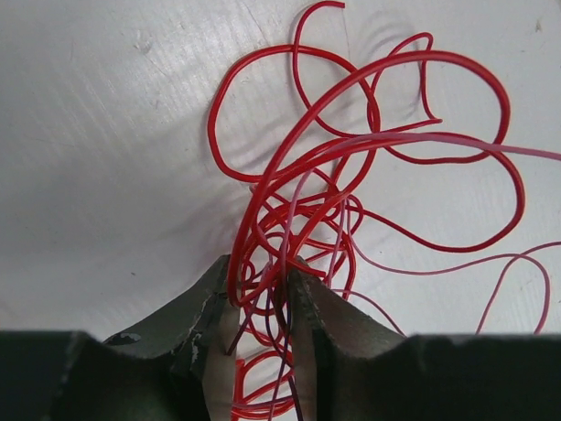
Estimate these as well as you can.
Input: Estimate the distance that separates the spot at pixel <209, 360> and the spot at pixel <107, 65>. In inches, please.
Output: 4.1 in
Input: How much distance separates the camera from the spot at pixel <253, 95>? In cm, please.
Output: 15.3 cm
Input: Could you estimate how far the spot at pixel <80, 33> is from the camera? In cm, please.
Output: 12.5 cm
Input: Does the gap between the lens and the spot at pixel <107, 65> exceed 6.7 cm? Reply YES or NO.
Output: YES
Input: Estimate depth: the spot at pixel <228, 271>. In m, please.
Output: 0.122 m
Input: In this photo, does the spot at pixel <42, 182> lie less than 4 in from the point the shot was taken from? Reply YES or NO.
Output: NO
